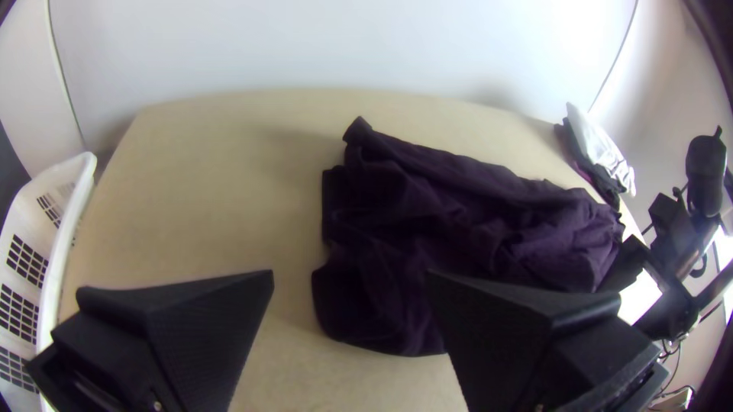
<question>What's the distance from my viewpoint to the spot at <151, 210>?
(A) 111.7 centimeters
(B) 54.0 centimeters
(C) 26.1 centimeters
(D) 12.6 centimeters</question>
<answer>C</answer>
<question>Please report the distance between the lens and the spot at <169, 67>.
(A) 22.5 centimeters
(B) 43.6 centimeters
(C) 11.6 centimeters</question>
<answer>B</answer>
<question>If I'm looking through this camera, how far away is the spot at <492, 8>?
(A) 93.2 centimeters
(B) 43.2 centimeters
(C) 63.5 centimeters
(D) 136.8 centimeters</question>
<answer>B</answer>
<question>Not the pixel distance, the real one: how far is the spot at <262, 401> from the spot at <492, 8>?
(A) 83.3 centimeters
(B) 178.7 centimeters</question>
<answer>A</answer>
<question>distance the spot at <540, 201> and the spot at <169, 67>
(A) 76.8 centimeters
(B) 44.1 centimeters</question>
<answer>A</answer>
